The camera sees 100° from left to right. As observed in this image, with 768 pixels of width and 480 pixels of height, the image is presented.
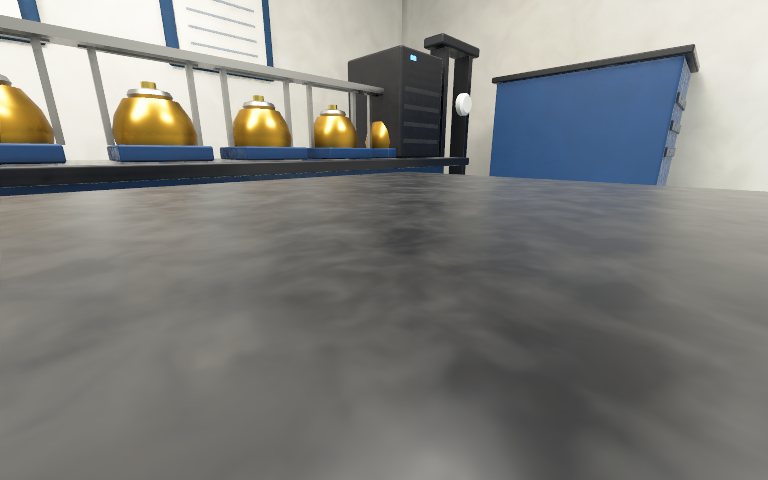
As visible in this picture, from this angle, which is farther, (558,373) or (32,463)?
(558,373)

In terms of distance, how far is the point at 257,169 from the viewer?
1453mm

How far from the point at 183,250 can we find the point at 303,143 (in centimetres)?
385.1

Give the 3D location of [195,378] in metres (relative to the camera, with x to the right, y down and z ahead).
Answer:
(-0.053, 0.039, 0.091)

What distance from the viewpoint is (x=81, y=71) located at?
240.7 centimetres

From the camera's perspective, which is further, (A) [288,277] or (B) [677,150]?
(B) [677,150]

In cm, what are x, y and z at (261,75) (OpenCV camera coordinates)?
(-69.0, -92.6, 181.4)

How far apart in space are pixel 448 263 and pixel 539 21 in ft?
13.70

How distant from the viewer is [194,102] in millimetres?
1614

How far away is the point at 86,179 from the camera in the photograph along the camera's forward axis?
1.06 meters

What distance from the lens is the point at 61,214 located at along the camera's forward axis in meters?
0.33

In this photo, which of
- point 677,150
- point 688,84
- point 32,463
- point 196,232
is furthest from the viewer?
point 677,150

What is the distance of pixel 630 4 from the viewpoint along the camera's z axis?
280.8 centimetres

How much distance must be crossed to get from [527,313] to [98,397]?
13.9 centimetres

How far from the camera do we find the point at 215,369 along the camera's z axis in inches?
3.73

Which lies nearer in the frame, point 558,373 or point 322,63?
point 558,373

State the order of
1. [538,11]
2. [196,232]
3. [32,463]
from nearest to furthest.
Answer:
[32,463]
[196,232]
[538,11]

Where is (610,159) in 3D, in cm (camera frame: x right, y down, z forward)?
(174.1, -61.9, 247.6)

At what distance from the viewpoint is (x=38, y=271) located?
172 mm

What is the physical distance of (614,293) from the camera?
146 mm

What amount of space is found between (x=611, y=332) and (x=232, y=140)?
1981 millimetres

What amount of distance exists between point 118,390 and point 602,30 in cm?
407.6

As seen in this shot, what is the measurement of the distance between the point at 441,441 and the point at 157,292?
0.14 m
